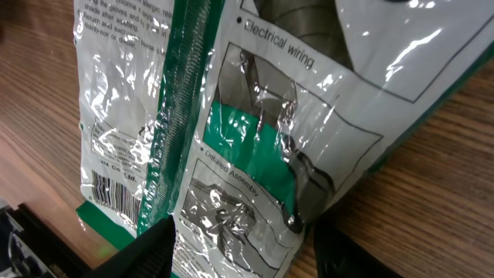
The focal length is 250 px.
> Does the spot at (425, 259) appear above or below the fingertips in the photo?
Below.
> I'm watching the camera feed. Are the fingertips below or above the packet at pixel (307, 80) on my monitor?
Below.
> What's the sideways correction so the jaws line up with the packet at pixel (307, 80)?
Right by 1.6 centimetres.
